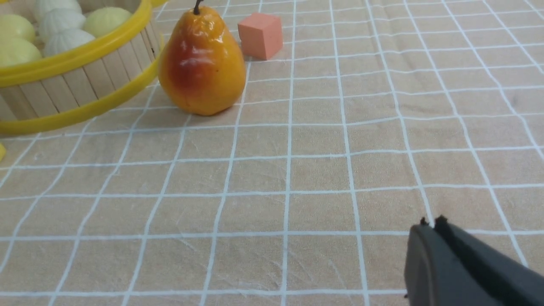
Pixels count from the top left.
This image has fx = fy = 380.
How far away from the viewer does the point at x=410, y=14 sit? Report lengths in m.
approx. 0.478 m

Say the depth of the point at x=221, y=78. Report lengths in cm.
approx. 34.2 cm

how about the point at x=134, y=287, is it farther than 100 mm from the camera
yes

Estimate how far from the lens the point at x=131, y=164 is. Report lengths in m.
approx. 0.327 m

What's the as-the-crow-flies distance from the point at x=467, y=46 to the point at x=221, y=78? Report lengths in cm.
approx. 26.5 cm

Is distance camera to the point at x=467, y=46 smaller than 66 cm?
yes

